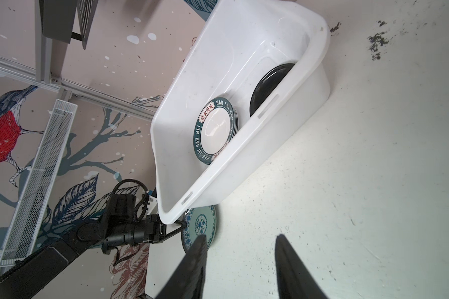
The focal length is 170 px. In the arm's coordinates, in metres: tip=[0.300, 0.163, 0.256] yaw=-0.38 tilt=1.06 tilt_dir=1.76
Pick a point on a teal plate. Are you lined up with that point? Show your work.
Teal plate: at (200, 218)
Spot straight below the gripper: (349, 222)
Offset right in the image ≈ -0.370 m
Offset up in the image ≈ 0.003 m
Image right, in the arm's axes = (cos(yaw), sin(yaw)) = (cos(-0.38), sin(-0.38)) = (0.929, -0.371)
Image up, in the arm's axes = (-sin(yaw), cos(yaw)) = (0.371, 0.929)
Move = offset right * image right + offset up * image up = -0.370 * (0.929, -0.371) + 0.003 * (0.371, 0.929) = (-0.343, 0.140) m
Goal = tip + move = (0.300, 0.163) + (-0.343, 0.140) = (-0.043, 0.303) m
Length of the move = sqrt((-0.343)^2 + 0.140^2) = 0.370 m
Lined up (within 0.02 m)? 0.370 >= 0.02, so no
